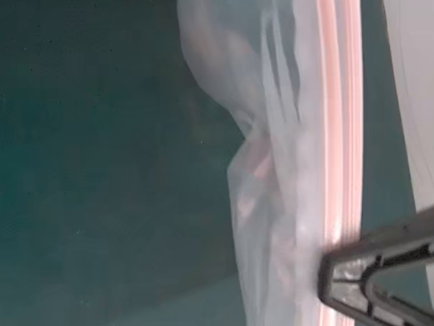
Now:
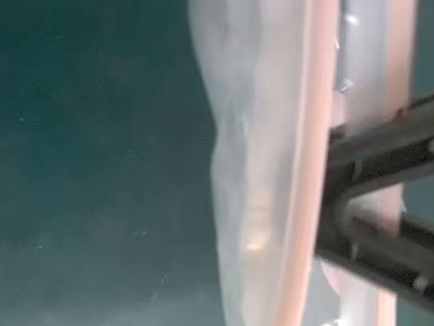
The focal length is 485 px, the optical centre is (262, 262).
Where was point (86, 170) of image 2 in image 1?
[39, 246]
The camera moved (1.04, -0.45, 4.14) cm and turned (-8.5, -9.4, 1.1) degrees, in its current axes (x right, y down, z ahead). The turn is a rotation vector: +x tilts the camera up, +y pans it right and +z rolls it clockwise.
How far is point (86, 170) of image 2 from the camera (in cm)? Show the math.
Match in image 1: (39, 246)
Lens distortion: small, but non-square pixels can throw off triangulation
Estimated depth ≈ 26.9 cm
